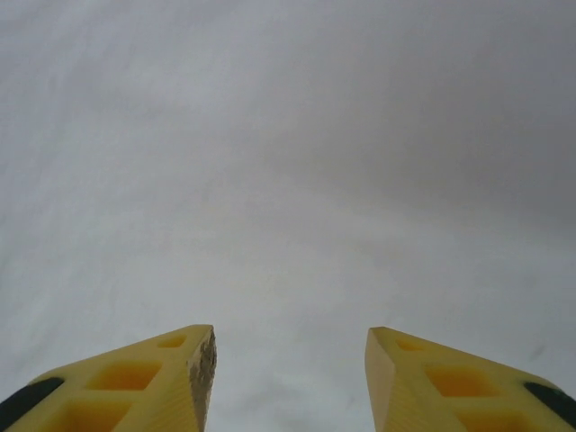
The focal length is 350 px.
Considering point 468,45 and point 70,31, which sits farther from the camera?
point 70,31

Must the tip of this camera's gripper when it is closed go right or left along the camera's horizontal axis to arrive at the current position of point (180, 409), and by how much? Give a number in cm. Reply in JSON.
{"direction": "left", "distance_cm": 2.2}

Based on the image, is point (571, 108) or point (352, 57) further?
point (352, 57)

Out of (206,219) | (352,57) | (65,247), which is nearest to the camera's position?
(352,57)

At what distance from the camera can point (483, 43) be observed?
0.541 ft

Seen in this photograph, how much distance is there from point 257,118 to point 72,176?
0.149m

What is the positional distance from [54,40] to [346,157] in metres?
0.251

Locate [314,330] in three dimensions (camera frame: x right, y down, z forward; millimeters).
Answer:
(15, 59, 183)

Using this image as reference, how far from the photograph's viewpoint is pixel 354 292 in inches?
6.99

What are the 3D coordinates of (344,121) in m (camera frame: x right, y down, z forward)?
(0.031, -0.050, 0.186)

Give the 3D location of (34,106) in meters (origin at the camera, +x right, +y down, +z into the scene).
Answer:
(-0.197, -0.085, 0.273)

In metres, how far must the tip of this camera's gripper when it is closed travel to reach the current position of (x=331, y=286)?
0.091

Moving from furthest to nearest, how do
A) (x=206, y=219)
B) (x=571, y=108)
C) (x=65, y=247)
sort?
(x=65, y=247), (x=206, y=219), (x=571, y=108)

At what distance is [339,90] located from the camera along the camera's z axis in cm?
18.8

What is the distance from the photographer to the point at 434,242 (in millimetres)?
166

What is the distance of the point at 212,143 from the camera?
21.4cm

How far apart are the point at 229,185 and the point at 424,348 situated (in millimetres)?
152

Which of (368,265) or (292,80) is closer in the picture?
(368,265)

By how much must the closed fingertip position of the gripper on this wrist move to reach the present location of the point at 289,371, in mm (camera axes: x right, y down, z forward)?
(0, 48, 91)

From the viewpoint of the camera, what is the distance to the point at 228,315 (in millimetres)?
201

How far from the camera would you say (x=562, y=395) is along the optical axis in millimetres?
61

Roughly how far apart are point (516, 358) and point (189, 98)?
0.222 meters

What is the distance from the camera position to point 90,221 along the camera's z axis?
0.244m

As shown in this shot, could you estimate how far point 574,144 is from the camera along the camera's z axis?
0.150 meters

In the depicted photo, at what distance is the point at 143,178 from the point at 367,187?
0.144m

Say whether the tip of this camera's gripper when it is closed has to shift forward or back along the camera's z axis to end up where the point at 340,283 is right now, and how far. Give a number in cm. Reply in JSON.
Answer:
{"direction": "forward", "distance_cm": 8.6}

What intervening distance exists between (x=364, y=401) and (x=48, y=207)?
0.252 m
